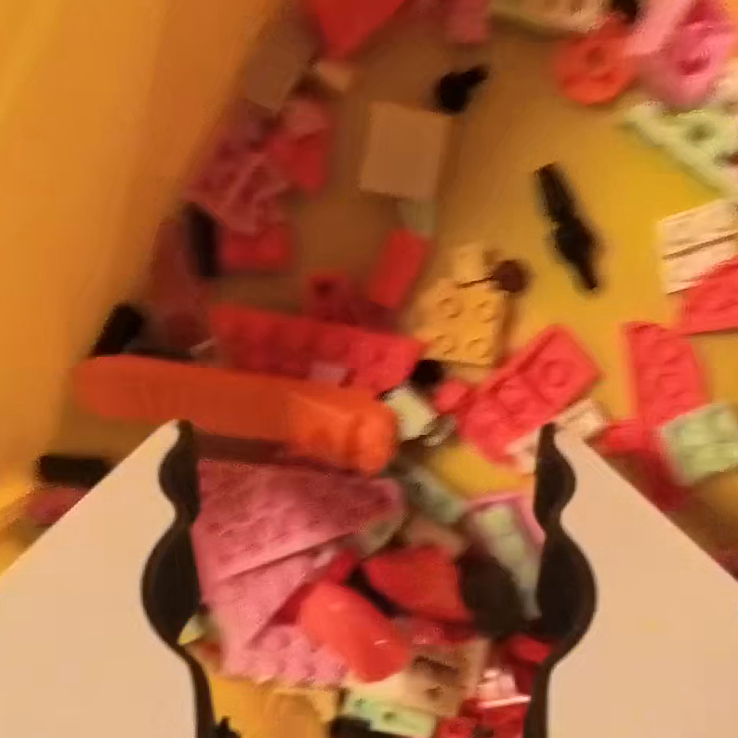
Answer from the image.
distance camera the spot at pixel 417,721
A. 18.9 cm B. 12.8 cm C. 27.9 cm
A

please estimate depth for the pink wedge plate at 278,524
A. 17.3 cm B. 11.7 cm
A

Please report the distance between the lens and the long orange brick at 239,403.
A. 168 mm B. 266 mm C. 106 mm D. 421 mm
A

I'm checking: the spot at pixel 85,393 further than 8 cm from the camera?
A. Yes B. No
A

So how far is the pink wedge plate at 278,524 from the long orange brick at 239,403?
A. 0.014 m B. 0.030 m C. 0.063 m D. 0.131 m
B

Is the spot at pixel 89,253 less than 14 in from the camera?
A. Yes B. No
A

